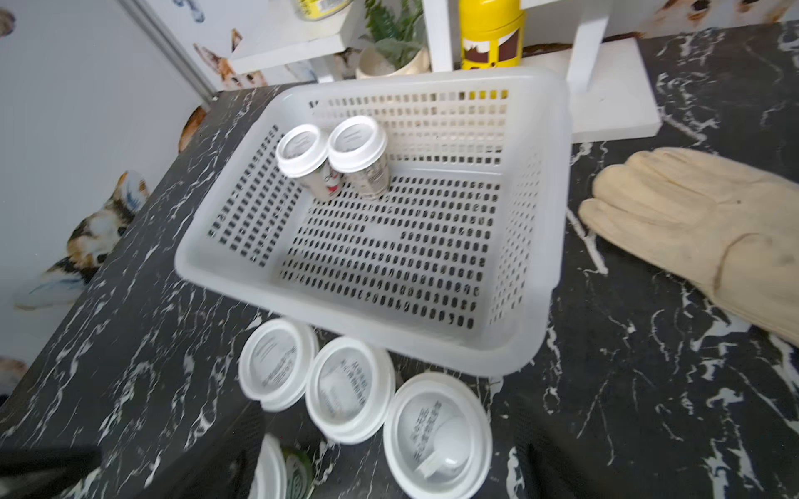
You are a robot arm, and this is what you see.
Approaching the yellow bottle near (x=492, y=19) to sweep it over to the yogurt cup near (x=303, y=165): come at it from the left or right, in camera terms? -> right
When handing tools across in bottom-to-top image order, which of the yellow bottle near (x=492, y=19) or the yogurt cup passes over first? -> the yogurt cup
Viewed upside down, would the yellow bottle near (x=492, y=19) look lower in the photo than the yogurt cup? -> yes
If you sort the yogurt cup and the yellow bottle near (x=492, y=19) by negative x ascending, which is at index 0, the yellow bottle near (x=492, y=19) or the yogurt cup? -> the yellow bottle
